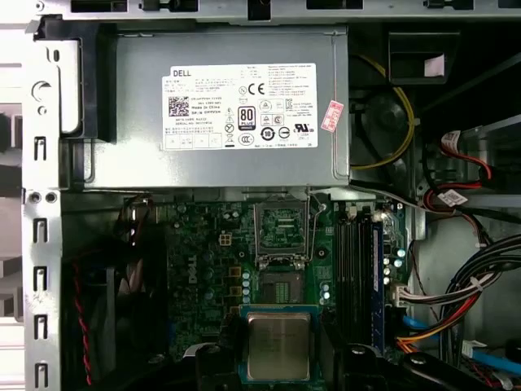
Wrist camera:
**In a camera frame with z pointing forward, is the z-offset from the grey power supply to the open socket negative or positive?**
positive

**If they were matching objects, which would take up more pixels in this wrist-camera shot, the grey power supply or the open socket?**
the grey power supply

